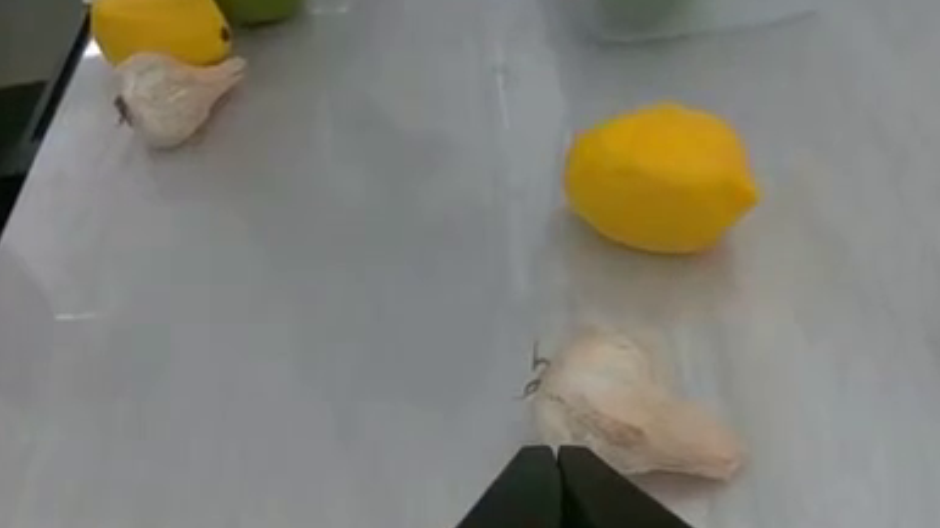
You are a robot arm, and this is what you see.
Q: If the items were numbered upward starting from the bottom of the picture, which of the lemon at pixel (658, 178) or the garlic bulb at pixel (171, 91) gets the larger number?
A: the garlic bulb
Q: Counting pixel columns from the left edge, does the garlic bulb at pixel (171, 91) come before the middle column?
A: yes
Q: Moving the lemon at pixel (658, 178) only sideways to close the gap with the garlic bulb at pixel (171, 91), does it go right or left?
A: left
